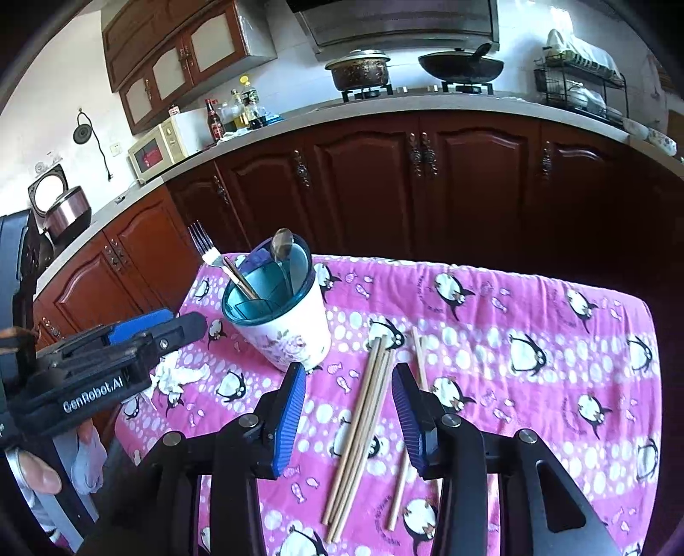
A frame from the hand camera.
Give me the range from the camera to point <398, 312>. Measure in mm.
around 355 mm
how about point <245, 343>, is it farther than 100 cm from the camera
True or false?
false
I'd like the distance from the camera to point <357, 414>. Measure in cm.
around 27.4 cm
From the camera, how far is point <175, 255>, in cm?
around 115.3 cm
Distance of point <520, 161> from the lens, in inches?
around 23.8 in
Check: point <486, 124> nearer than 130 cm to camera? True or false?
true
